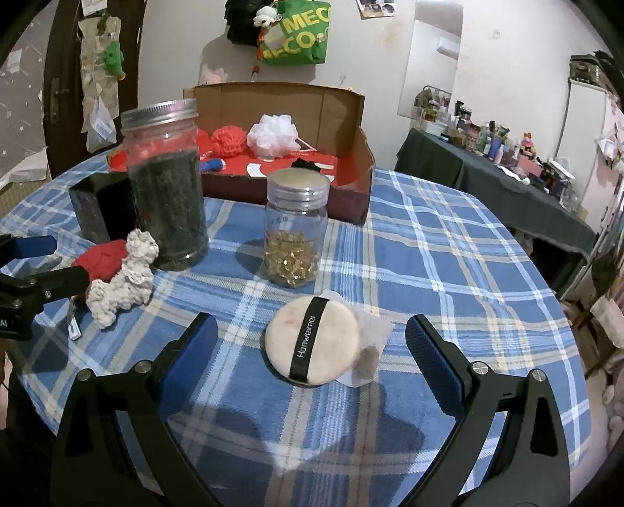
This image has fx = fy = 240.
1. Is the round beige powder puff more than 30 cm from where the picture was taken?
No
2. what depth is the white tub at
No white tub visible
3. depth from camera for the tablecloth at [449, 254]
About 24.1 cm
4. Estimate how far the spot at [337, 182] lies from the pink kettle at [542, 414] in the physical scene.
Not in this picture
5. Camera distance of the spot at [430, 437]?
About 9.0 cm
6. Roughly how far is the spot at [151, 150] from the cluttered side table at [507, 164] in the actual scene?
About 149.4 cm
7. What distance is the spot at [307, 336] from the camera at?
About 12.6 cm
